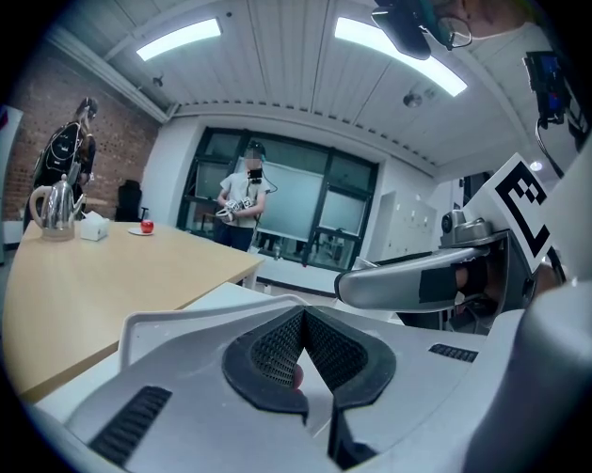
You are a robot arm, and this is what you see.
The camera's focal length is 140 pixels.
**Question:** How far from the camera would you say the spot at (267,261) is, in centimeters?
**Answer:** 216

**Question:** For the log: distance between the spot at (189,131) and the spot at (291,293), in centimeters?
**Answer:** 340

**Question:** For this image, determine the depth of the spot at (398,151). I need it in centimeters.
**Answer:** 192

**Question:** how far is it the spot at (340,233) to the spot at (221,323)
I need it in centimeters.
**Answer:** 237

**Question:** Compute the depth of the spot at (291,293) in camera coordinates. I need it in centimeters.
**Answer:** 204

